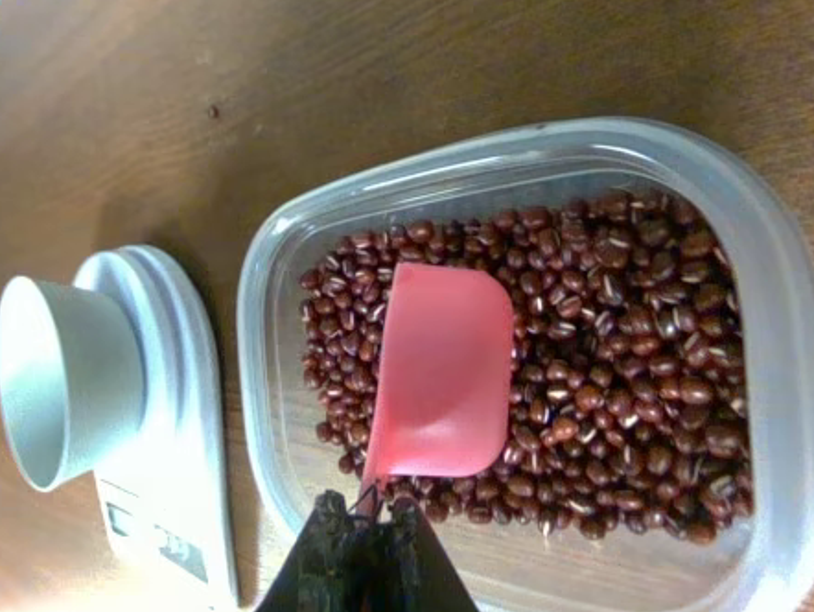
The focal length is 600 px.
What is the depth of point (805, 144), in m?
0.15
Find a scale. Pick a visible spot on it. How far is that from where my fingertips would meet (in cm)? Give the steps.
Where the fingertips would meet: pixel (378, 526), depth ~ 9.5 cm
Scale: pixel (161, 474), depth ~ 36.2 cm
Forward = object depth - fingertip depth = 36.2 - 9.5 = 26.7 cm
Right of the fingertips ~ -13.3 cm
Down from the fingertips ~ 6.7 cm
Distance = sqrt(forward**2 + right**2 + down**2) = sqrt(26.7**2 + (-13.3)**2 + 6.7**2) = 30.6 cm
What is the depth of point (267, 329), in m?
0.20
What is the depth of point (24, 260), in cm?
59.3
